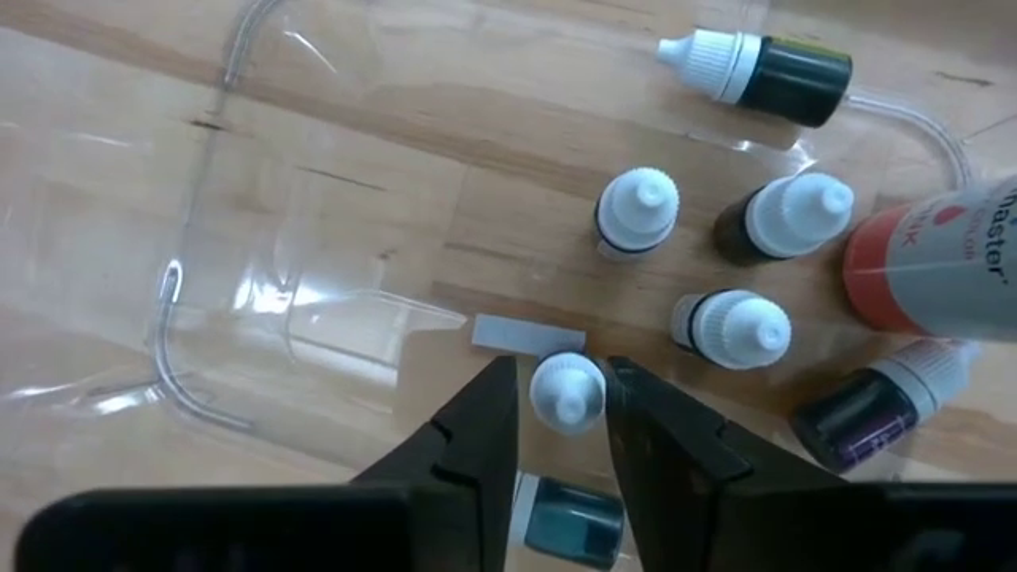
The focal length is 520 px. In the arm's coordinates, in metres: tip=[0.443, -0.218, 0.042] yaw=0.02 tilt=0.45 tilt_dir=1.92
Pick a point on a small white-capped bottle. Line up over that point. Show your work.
Small white-capped bottle: at (566, 391)
Going straight down, the gripper lands at: (567, 375)
Gap right in the image ≈ 0.000 m
Gap up in the image ≈ -0.003 m
Image right, in the arm's axes = (cos(yaw), sin(yaw)) = (cos(0.02), sin(0.02)) = (1.000, 0.020)
Image up, in the arm's axes = (-sin(yaw), cos(yaw)) = (-0.020, 1.000)
Move = gap right × image right + gap up × image up = 0.000 × (1.000, 0.020) + (-0.003) × (-0.020, 1.000) = (0.000, -0.003) m
Goal = tip + move = (0.443, -0.218) + (0.000, -0.003) = (0.443, -0.221) m
Length of the move = √(0.000² + (-0.003)²) = 0.003 m
Lined up already (within 0.02 m)? 0.003 < 0.02, so yes
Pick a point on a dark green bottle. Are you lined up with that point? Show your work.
Dark green bottle: at (763, 70)
Going straight down, the gripper lands at: (567, 375)
Gap right in the image ≈ 0.050 m
Gap up in the image ≈ 0.077 m
Image right, in the arm's axes = (cos(yaw), sin(yaw)) = (cos(0.02), sin(0.02)) = (1.000, 0.020)
Image up, in the arm's axes = (-sin(yaw), cos(yaw)) = (-0.020, 1.000)
Move = gap right × image right + gap up × image up = 0.050 × (1.000, 0.020) + 0.077 × (-0.020, 1.000) = (0.048, 0.078) m
Goal = tip + move = (0.443, -0.218) + (0.048, 0.078) = (0.491, -0.140) m
Length of the move = √(0.048² + 0.078²) = 0.092 m
Lined up (within 0.02 m)? 0.092 ≥ 0.02, so no
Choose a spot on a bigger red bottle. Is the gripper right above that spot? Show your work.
Bigger red bottle: at (938, 261)
Going straight down, the gripper lands at: (567, 375)
Gap right in the image ≈ 0.078 m
Gap up in the image ≈ 0.024 m
Image right, in the arm's axes = (cos(yaw), sin(yaw)) = (cos(0.02), sin(0.02)) = (1.000, 0.020)
Image up, in the arm's axes = (-sin(yaw), cos(yaw)) = (-0.020, 1.000)
Move = gap right × image right + gap up × image up = 0.078 × (1.000, 0.020) + 0.024 × (-0.020, 1.000) = (0.078, 0.026) m
Goal = tip + move = (0.443, -0.218) + (0.078, 0.026) = (0.521, -0.192) m
Length of the move = √(0.078² + 0.026²) = 0.082 m
Lined up (within 0.02 m)? 0.082 ≥ 0.02, so no
